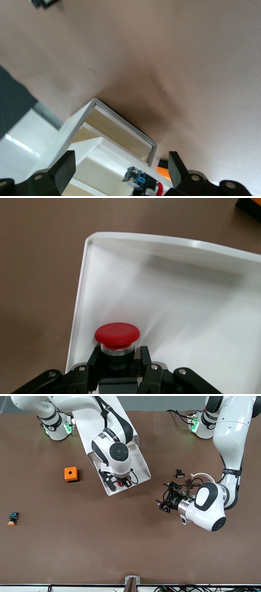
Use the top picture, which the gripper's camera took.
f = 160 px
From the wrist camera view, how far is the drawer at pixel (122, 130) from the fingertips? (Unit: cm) about 37 centimeters
